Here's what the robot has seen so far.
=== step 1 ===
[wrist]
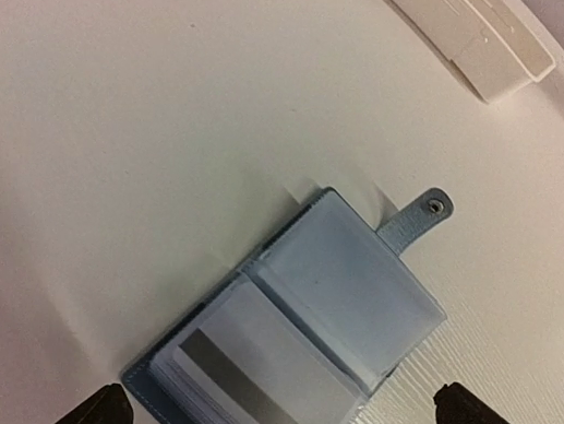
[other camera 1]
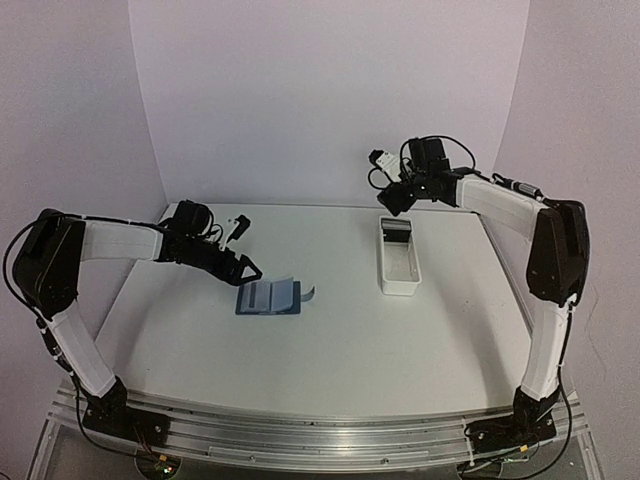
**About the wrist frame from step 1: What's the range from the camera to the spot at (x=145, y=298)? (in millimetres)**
roughly 176 millimeters

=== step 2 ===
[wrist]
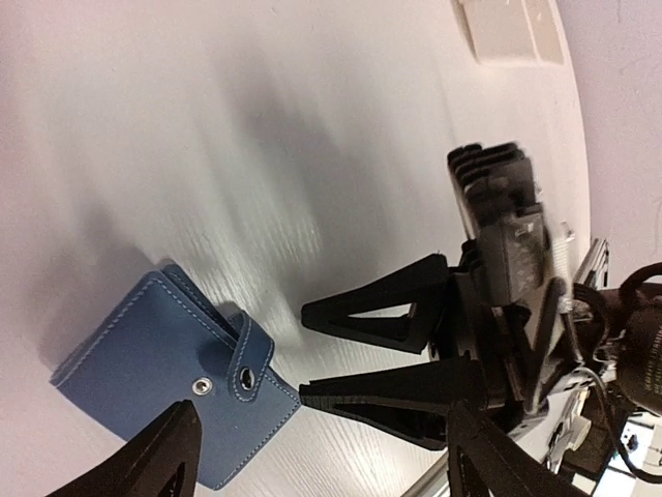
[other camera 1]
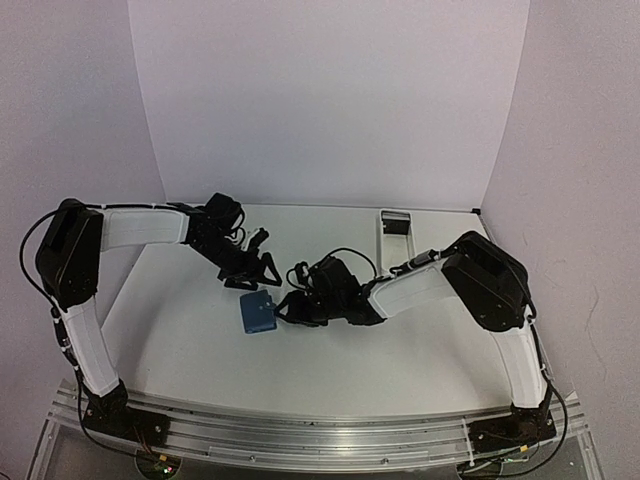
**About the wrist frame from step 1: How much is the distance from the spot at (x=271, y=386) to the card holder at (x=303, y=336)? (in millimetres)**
roughly 30 millimeters

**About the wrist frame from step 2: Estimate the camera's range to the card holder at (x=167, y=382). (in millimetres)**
roughly 133 millimeters

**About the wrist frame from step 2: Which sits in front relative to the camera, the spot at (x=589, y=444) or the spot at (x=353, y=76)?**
the spot at (x=353, y=76)

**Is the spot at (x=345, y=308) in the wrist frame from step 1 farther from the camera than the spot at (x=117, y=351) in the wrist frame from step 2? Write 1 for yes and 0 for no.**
1

